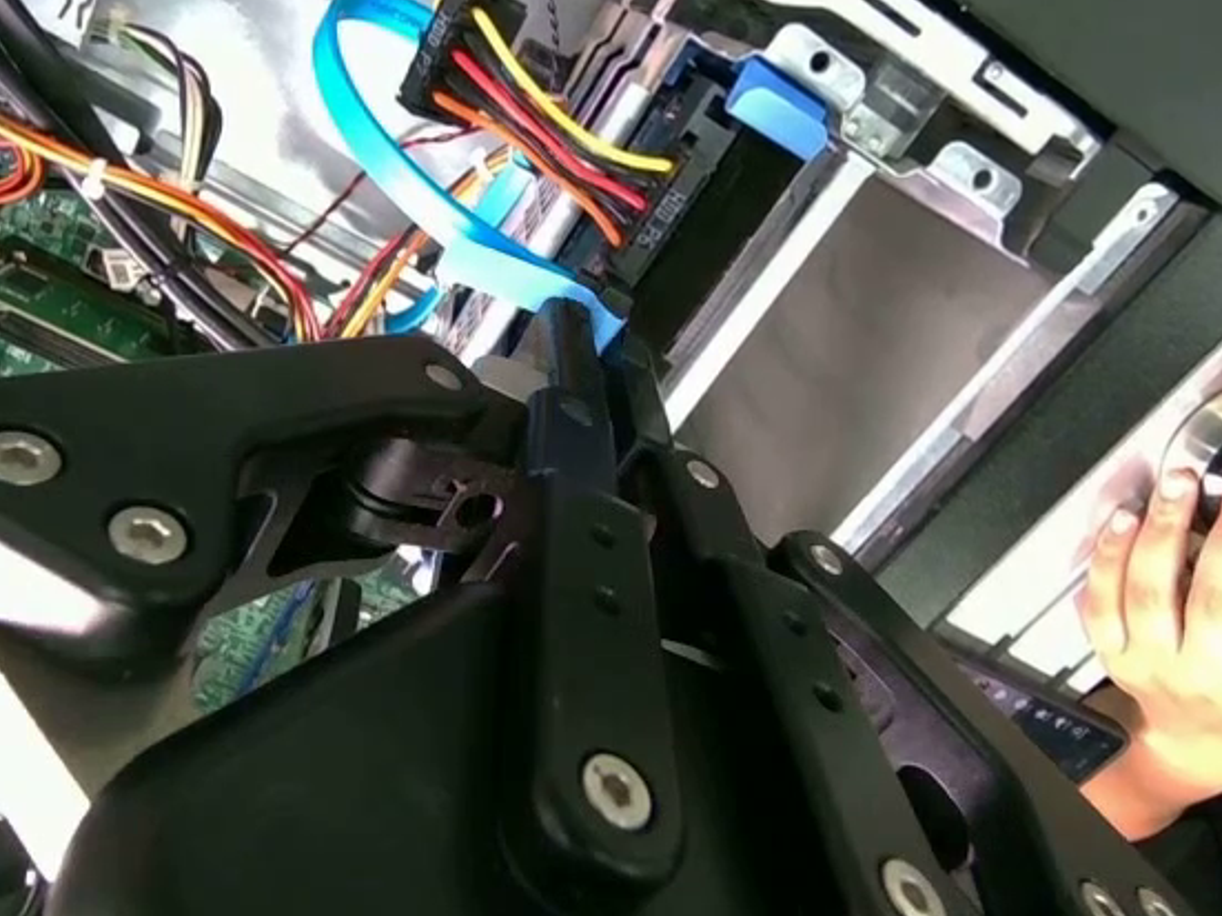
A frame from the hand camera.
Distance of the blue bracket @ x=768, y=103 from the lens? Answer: About 13.7 centimetres from the camera.
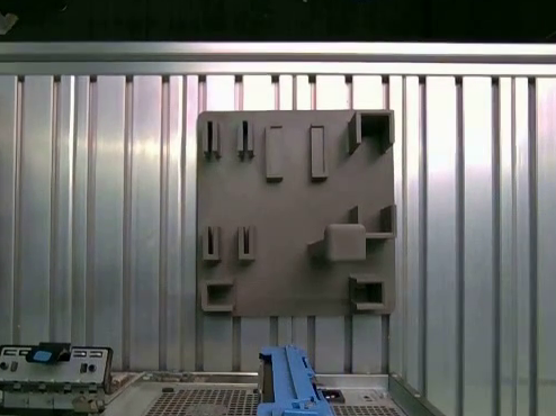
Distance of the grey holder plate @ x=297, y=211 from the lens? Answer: About 46.6 centimetres from the camera.
